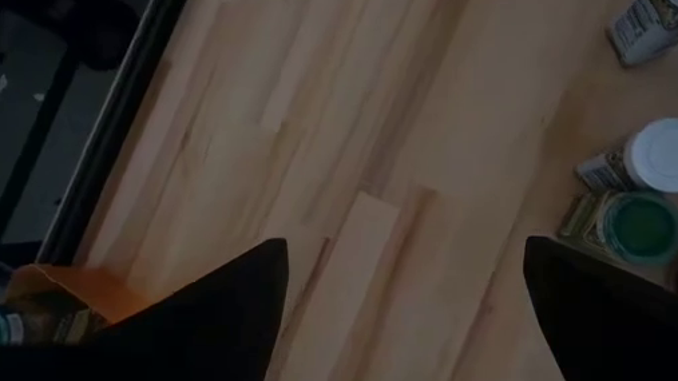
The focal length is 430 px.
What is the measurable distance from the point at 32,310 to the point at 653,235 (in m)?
0.462

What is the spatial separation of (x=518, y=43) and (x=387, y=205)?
18.5 centimetres

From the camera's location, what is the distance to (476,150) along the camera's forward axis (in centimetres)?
37.4

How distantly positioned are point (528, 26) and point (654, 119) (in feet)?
0.432

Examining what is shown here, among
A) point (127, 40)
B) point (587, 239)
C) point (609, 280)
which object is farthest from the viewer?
point (127, 40)

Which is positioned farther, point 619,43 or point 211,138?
point 211,138

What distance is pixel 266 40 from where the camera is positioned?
0.435 metres

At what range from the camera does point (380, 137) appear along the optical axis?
39.7 cm

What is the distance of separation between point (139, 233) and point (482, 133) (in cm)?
35.1

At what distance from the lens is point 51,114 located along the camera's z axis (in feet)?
5.095

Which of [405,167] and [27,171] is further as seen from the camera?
[27,171]

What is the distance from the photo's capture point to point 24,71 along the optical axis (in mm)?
1600

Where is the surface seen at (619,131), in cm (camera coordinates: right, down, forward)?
(23.5, -4.9, 34.4)

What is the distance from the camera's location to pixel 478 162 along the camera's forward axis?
1.223 ft

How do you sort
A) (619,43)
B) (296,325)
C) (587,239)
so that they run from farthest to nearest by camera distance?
(296,325) → (619,43) → (587,239)

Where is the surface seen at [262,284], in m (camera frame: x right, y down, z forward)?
(-0.015, 0.019, 0.088)

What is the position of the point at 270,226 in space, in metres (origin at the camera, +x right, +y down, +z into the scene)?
(-0.064, 0.034, 0.418)

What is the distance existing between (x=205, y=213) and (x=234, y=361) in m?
0.378

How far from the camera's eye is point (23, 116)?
1585 millimetres

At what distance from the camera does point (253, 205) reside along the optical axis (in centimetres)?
42.5

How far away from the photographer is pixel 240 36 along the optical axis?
443 mm

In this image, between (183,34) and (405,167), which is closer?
(405,167)

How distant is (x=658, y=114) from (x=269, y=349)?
0.384 metres
